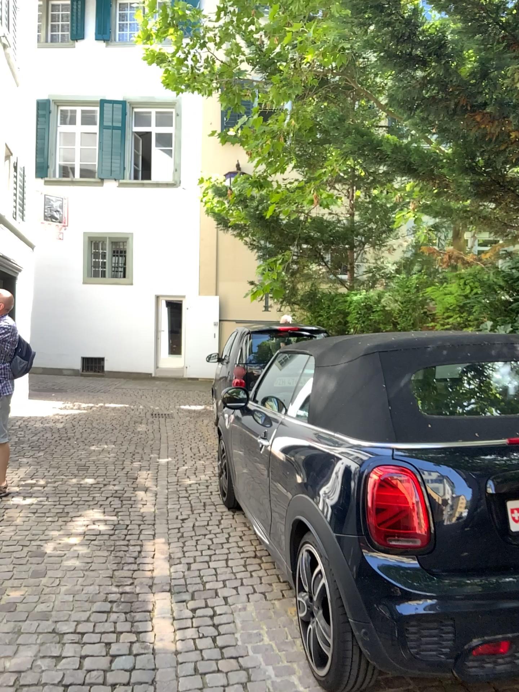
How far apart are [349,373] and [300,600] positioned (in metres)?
1.01

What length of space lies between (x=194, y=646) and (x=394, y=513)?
1.27 metres

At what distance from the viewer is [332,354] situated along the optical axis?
8.93 feet

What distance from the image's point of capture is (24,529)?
13.1ft

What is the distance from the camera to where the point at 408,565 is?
77.7 inches

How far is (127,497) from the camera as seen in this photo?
4.91 meters

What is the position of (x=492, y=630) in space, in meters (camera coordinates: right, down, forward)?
(0.78, 0.96, 1.95)

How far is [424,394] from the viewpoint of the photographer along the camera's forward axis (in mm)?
2320

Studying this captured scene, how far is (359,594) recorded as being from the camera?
201 centimetres

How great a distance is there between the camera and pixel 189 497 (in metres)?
4.98

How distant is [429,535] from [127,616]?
1.69 metres

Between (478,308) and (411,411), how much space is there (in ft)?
8.75

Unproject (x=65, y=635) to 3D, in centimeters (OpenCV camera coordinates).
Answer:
(-91, 136, 270)

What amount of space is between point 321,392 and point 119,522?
94.1 inches

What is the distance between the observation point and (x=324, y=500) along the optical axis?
2.19 meters

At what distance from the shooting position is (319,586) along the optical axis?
228 cm

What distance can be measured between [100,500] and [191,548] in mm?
1308

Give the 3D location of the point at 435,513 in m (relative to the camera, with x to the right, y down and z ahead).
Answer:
(0.61, 0.59, 2.01)
